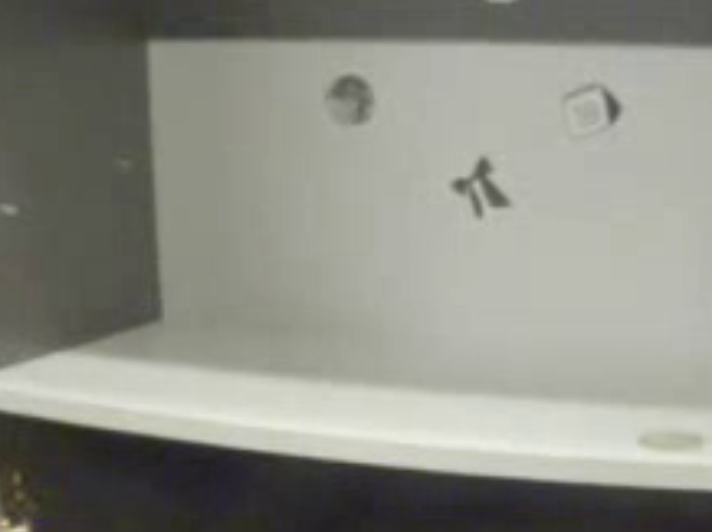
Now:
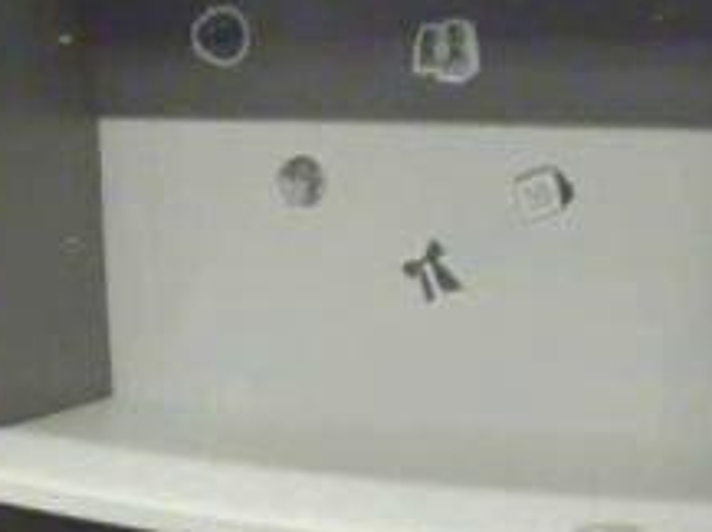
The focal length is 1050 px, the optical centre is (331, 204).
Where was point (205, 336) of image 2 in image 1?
[256, 253]
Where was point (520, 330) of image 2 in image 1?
[570, 244]
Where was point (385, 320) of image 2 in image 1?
[436, 235]
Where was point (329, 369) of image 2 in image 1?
[378, 289]
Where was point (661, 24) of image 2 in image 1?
out of view
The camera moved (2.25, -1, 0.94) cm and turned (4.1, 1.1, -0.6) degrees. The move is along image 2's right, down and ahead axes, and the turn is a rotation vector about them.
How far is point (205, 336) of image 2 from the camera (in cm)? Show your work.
In image 1: (256, 253)
Lens distortion: too large to triangulate
Estimated depth: about 85.6 cm
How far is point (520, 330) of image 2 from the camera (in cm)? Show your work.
In image 1: (570, 244)
Lens distortion: too large to triangulate
Estimated depth: about 78.9 cm
